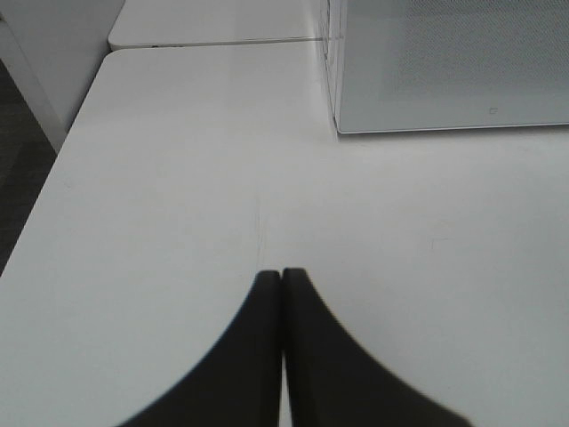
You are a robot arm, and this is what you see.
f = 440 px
> Checking: how far is the spot at pixel 188,88 from my camera right now in cm?
62.3
> Tell me: the spot at pixel 525,397 or the spot at pixel 50,246, which is nearer the camera?
spot at pixel 525,397
> What's the range from the camera to the spot at pixel 421,34 in cm?
41.9
> The spot at pixel 317,330 is how far from the camera in cm?
8.6
